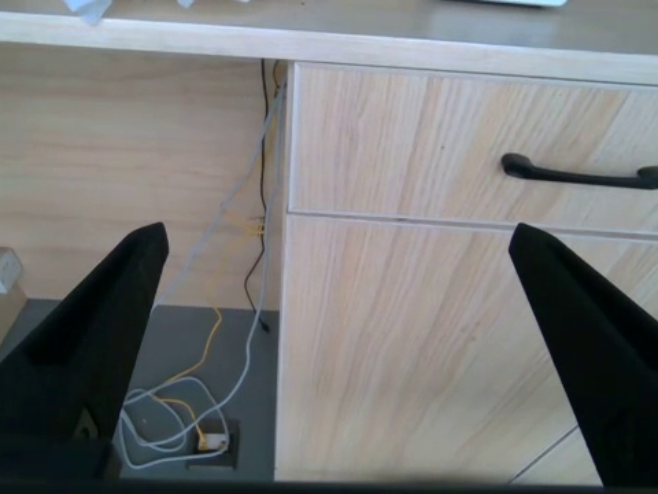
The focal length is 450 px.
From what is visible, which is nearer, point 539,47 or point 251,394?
point 539,47

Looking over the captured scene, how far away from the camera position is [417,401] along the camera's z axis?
0.62 metres

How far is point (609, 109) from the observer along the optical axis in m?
0.32

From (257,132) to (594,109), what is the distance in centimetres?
65.2

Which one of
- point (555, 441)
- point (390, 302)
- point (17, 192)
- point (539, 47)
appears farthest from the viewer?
point (17, 192)

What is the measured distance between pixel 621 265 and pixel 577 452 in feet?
1.52

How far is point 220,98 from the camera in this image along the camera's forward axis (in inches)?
32.72

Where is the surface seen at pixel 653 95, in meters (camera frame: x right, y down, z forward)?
(0.214, -0.100, 0.317)

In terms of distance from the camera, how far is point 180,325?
1208 millimetres

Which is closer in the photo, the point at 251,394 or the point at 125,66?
the point at 125,66

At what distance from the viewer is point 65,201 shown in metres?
1.00

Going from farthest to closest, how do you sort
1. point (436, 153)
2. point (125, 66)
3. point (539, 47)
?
point (125, 66) > point (436, 153) > point (539, 47)

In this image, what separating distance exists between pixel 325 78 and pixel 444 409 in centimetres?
50.4

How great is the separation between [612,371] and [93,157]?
39.65 inches

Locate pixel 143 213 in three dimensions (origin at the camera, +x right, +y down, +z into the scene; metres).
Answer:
(-0.417, -0.072, 1.027)

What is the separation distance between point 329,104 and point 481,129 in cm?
10.9

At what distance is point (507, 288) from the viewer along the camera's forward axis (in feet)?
1.50

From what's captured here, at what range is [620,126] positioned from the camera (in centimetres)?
33.3

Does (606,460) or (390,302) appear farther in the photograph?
(390,302)

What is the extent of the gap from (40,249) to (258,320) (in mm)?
571

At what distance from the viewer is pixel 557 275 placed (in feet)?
0.36

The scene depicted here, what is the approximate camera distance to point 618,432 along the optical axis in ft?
0.29

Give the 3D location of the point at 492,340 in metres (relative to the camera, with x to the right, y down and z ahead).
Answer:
(0.183, 0.106, 0.522)
